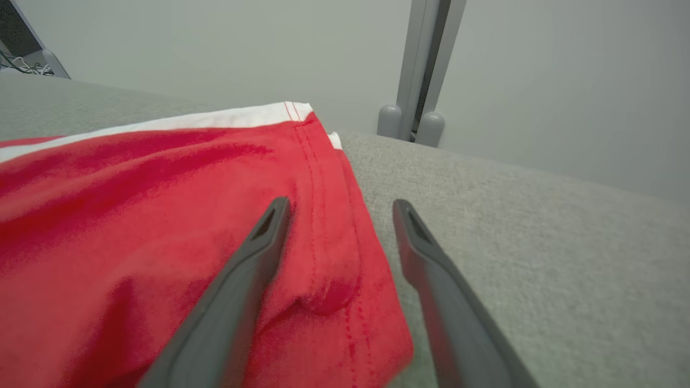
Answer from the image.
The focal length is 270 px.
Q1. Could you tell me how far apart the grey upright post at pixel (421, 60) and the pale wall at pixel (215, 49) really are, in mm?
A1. The real-world distance between the grey upright post at pixel (421, 60) and the pale wall at pixel (215, 49) is approximately 365mm.

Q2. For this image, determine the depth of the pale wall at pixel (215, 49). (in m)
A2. The pale wall at pixel (215, 49) lies at roughly 0.478m from the camera.

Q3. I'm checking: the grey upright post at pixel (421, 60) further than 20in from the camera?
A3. No

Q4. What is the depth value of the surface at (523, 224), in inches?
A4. The camera is separated from the surface at (523, 224) by 5.7in.

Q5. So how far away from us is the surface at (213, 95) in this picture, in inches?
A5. From where the picture was taken, the surface at (213, 95) is about 21.8in away.

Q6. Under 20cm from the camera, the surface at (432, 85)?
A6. No

